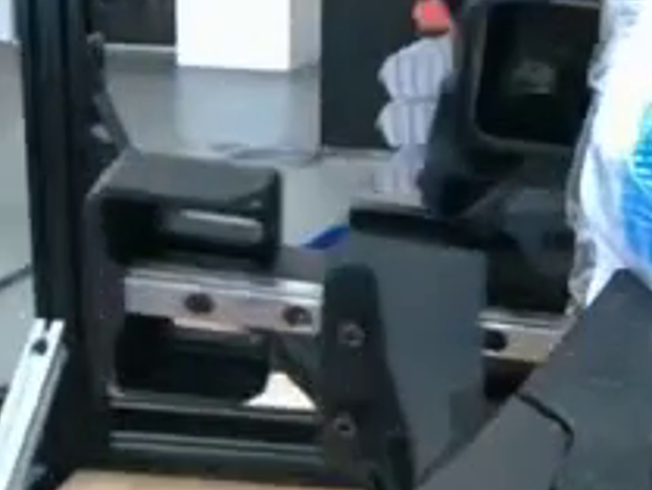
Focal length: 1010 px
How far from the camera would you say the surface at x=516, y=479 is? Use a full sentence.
The scene depth at the surface at x=516, y=479 is 2.4 inches.

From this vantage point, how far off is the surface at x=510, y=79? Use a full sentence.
The camera sees the surface at x=510, y=79 at a depth of 7.7 inches.

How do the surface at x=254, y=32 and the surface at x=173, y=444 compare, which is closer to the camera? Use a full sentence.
In the depth comparison of the surface at x=254, y=32 and the surface at x=173, y=444, the closer one is the surface at x=173, y=444.

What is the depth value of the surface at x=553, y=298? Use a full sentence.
The distance between the lens and the surface at x=553, y=298 is 8.3 inches.

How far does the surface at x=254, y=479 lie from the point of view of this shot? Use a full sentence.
The distance from the camera to the surface at x=254, y=479 comes out to 28.5 inches.

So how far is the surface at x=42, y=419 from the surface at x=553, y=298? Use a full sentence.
Taking depth into account, the surface at x=42, y=419 and the surface at x=553, y=298 are 21.9 inches apart.

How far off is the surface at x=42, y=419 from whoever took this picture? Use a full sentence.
The range from the camera to the surface at x=42, y=419 is 28.0 inches.

